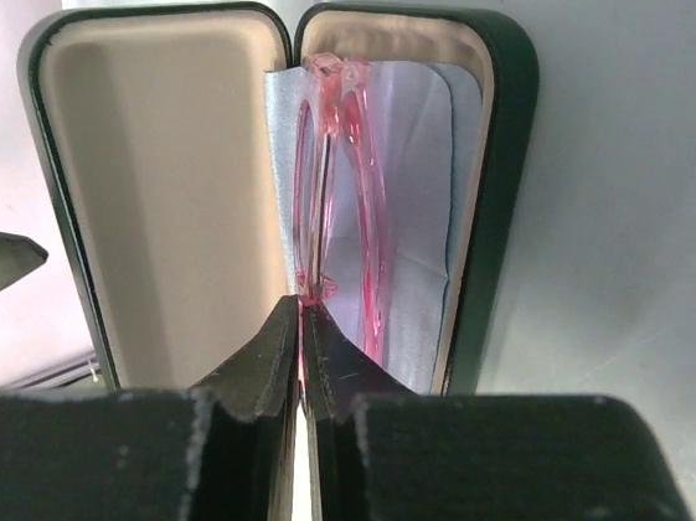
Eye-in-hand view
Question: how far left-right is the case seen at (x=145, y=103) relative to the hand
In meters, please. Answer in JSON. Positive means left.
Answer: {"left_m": 0.038}

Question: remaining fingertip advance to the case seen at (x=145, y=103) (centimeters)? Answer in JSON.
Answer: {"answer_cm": 2.1}

